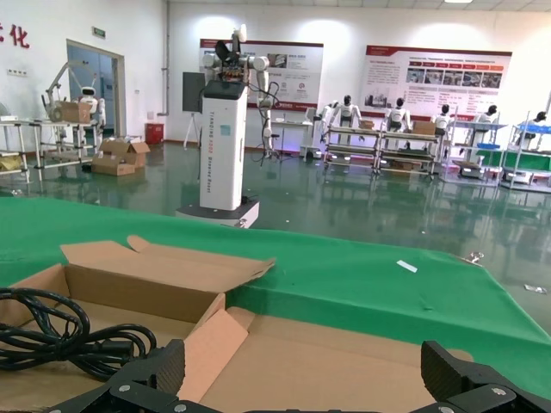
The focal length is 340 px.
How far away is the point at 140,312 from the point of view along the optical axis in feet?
1.546

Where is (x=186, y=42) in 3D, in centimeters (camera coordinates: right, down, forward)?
(-176.5, -322.4, 650.2)

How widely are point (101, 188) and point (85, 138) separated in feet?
5.200

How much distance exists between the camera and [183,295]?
0.455 m

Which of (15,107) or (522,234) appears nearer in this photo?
(522,234)

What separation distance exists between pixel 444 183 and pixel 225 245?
538.1 cm

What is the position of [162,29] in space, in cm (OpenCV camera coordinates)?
(-228.0, -354.8, 662.5)

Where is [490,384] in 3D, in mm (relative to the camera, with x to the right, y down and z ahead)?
(71, 59, 112)

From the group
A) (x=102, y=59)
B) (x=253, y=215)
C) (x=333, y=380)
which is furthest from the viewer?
(x=102, y=59)

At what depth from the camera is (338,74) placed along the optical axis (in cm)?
613.4

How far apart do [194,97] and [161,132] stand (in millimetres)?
1005

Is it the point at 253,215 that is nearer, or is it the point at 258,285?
the point at 258,285

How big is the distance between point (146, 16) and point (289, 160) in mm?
3827

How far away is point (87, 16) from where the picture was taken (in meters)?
5.237

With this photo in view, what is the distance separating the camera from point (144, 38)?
247.60 inches

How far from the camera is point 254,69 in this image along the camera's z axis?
258.9cm

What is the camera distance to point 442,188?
5008 millimetres

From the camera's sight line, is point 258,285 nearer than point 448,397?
No

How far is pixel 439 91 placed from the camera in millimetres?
5880

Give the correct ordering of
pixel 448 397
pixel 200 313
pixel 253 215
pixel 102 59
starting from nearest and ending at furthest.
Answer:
pixel 448 397
pixel 200 313
pixel 253 215
pixel 102 59

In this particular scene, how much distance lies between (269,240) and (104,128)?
20.230 ft

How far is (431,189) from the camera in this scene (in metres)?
4.913

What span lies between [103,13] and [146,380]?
22.639 feet
